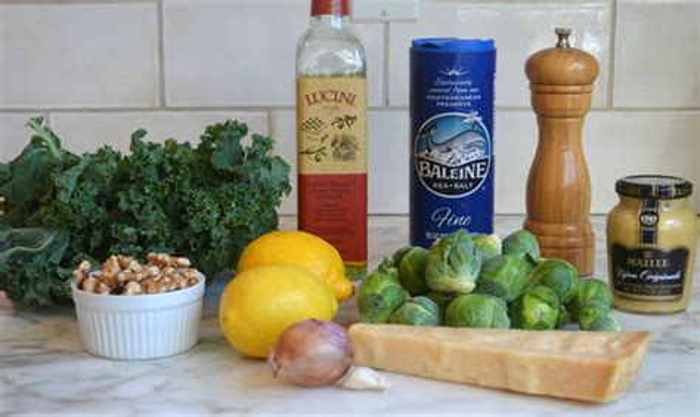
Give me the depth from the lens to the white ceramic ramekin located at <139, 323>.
About 111.7 cm
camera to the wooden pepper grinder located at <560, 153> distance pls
About 132.6 cm
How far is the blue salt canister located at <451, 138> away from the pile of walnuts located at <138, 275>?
About 29.1 cm
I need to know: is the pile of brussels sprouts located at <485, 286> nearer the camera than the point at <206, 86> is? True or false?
True
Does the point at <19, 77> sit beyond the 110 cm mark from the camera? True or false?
True
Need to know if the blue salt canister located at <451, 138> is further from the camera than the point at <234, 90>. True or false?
False
